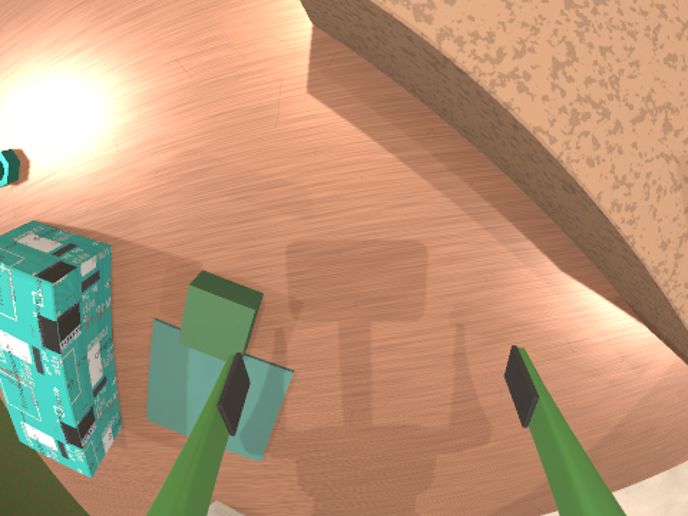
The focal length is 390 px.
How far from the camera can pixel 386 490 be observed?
9.30 inches

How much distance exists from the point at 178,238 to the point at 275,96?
0.081 meters

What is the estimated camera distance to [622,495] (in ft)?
1.417

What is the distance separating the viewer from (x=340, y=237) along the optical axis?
0.575 feet

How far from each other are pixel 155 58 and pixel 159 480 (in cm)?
28.8

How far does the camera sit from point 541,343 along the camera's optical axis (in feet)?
0.624

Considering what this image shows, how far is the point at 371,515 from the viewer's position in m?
0.248

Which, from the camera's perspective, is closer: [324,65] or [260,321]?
[324,65]

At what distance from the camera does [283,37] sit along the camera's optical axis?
14.6cm

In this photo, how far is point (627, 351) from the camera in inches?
7.52

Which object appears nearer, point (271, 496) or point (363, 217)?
point (363, 217)

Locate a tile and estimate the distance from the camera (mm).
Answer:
(194, 381), 205 mm

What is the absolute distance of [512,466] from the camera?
226 mm

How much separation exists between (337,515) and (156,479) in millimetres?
146

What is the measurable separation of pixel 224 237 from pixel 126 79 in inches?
3.67

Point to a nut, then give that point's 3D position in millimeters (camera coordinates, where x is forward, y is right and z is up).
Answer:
(10,168), at (159, -190, 55)

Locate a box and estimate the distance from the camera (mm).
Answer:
[621,116], 73 mm

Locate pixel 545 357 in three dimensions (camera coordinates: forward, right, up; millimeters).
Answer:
(193, 114, -56)

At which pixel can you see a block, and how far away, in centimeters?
[218, 316], 17.2 centimeters

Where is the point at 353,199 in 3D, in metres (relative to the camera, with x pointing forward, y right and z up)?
(0.169, 0.004, 0.026)

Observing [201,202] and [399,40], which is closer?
[399,40]
